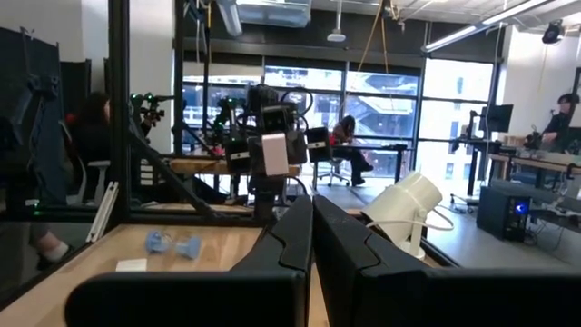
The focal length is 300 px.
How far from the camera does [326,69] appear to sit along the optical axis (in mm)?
4485

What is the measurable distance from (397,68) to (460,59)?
3.364 feet

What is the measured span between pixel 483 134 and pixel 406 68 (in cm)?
158.5

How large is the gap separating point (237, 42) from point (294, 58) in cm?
88.9

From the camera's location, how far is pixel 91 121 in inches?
81.30

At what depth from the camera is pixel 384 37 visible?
14.394ft

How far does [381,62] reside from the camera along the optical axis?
4483 mm

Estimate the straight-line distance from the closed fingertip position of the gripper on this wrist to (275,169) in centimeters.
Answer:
36.0

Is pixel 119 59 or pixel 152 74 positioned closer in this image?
pixel 119 59

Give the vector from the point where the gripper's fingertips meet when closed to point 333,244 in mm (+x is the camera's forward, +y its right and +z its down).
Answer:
(-37, 1, 2)

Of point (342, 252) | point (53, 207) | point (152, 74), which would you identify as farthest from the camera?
point (152, 74)

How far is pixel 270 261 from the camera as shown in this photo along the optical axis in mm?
61

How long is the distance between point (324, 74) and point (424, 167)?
218.1cm

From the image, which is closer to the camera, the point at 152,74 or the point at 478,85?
the point at 152,74

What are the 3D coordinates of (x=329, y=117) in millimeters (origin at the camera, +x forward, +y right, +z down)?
(4616, 631, -665)

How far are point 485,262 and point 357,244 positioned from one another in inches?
114.25

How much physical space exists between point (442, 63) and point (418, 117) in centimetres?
91.9

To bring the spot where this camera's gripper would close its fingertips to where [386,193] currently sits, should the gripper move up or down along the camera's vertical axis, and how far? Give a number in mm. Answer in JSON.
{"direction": "down", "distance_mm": 53}

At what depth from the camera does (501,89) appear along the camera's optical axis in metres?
4.440

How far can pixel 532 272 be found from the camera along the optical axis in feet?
0.114

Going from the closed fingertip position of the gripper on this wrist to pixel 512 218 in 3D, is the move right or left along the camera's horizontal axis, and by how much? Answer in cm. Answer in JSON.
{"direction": "right", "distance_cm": 217.1}

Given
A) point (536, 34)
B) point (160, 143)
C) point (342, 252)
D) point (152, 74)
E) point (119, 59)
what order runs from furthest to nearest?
point (536, 34), point (152, 74), point (160, 143), point (119, 59), point (342, 252)

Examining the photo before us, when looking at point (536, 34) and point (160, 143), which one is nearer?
point (160, 143)

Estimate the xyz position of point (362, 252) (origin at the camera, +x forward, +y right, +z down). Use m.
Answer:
(0.064, 0.016, 0.020)

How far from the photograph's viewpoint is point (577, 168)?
2.427 metres

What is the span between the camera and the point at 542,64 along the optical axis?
434.6 cm

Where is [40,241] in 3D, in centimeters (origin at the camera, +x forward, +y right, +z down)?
(135.4, -115.9, 37.9)
